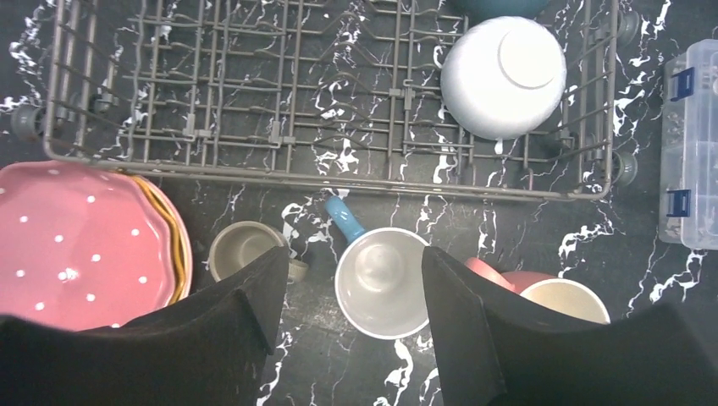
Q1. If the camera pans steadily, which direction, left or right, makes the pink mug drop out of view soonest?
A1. left

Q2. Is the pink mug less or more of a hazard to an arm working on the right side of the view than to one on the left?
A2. more

